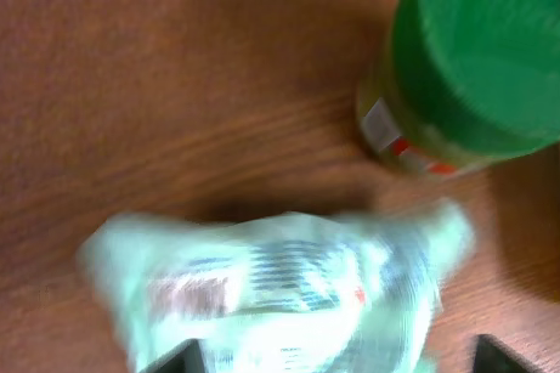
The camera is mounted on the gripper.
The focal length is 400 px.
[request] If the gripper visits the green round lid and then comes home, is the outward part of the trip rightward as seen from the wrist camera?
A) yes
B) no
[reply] A
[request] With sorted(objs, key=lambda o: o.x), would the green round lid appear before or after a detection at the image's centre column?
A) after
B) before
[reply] A
